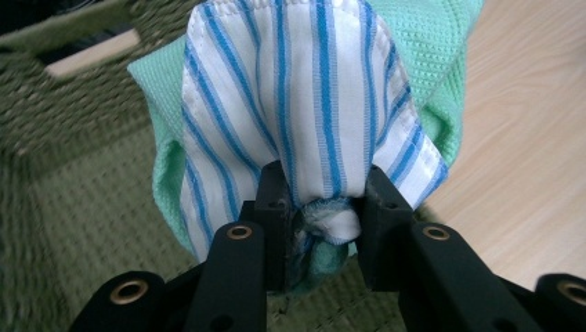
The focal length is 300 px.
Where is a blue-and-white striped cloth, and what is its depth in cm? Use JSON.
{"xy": [297, 93], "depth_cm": 8.3}
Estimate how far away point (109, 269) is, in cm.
26.3
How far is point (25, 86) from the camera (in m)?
0.26
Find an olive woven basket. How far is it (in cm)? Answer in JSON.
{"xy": [84, 231], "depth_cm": 27.7}
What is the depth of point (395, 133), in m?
0.10
